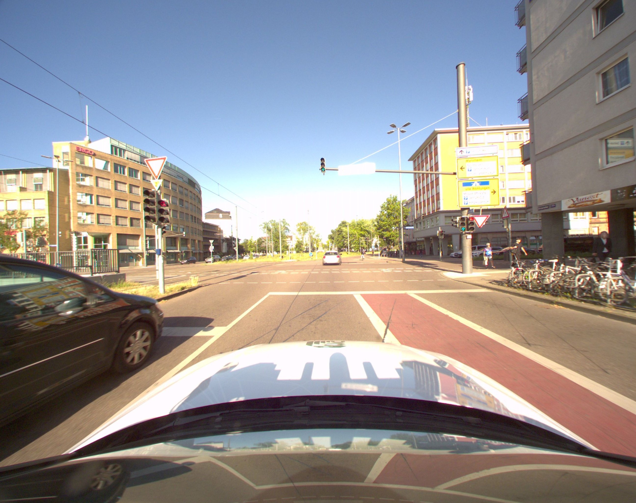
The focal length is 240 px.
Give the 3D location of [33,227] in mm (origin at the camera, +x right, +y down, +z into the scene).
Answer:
(-52661, -3994, 43327)

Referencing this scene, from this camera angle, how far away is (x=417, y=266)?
18.7 m

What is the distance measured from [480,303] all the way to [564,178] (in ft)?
33.7

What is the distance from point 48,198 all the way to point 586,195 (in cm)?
7457

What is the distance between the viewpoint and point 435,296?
7.56 meters

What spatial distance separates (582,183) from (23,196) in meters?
78.7

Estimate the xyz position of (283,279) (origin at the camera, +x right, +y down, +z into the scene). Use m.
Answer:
(-2.05, 1.53, 12.41)

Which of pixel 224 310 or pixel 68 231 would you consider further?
pixel 68 231

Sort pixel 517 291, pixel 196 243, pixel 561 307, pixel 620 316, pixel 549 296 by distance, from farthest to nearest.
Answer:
pixel 196 243
pixel 517 291
pixel 549 296
pixel 561 307
pixel 620 316

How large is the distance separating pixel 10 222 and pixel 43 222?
148 inches

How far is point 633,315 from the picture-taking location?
4.83m

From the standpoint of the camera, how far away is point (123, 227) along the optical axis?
160ft

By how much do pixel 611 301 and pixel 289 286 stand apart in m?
9.28

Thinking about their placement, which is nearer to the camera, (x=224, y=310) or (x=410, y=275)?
(x=224, y=310)

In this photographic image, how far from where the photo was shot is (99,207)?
4514cm

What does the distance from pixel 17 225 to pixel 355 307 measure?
64.8 m

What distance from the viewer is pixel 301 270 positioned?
18.1 meters

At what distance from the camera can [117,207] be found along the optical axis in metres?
48.2

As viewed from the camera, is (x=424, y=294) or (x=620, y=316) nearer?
(x=620, y=316)

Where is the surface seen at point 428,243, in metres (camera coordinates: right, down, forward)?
(24.62, -1.57, 55.26)

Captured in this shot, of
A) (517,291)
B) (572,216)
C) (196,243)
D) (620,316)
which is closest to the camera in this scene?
(620,316)

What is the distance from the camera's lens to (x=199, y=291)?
29.8 feet

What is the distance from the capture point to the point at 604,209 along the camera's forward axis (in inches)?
523
